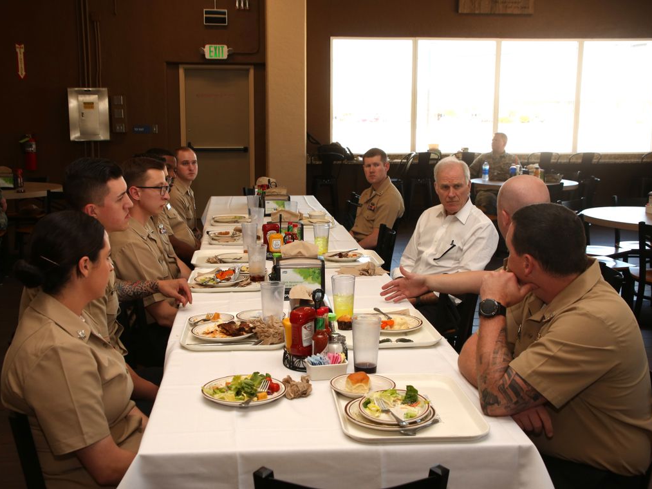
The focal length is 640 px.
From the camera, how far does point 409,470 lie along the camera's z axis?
57.3 inches

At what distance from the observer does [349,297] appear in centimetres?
228

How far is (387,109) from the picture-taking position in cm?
1096

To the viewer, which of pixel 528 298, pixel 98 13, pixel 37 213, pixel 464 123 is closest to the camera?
pixel 528 298

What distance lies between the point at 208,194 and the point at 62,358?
28.2ft

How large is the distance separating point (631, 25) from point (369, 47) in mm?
4515

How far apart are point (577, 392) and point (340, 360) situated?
633 millimetres

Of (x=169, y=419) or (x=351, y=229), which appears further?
(x=351, y=229)

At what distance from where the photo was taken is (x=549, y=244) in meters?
1.70

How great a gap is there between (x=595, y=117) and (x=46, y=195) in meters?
9.06

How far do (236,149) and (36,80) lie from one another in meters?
2.99

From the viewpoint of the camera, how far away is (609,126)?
1128cm

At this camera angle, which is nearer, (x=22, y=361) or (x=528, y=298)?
(x=22, y=361)

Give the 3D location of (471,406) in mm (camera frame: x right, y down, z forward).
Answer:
(369, 411, 1628)

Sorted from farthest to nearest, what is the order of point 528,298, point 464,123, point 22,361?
point 464,123
point 528,298
point 22,361

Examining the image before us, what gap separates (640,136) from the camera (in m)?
11.3

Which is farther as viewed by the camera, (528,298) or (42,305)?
(528,298)

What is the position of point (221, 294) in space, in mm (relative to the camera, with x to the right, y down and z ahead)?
(-454, 216, 2793)

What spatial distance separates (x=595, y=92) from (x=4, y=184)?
942 cm

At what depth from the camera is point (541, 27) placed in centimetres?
1082

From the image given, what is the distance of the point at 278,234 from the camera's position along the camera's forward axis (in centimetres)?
325

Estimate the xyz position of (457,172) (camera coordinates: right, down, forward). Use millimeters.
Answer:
(703, -387, 3433)

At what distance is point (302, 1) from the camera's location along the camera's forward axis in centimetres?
890
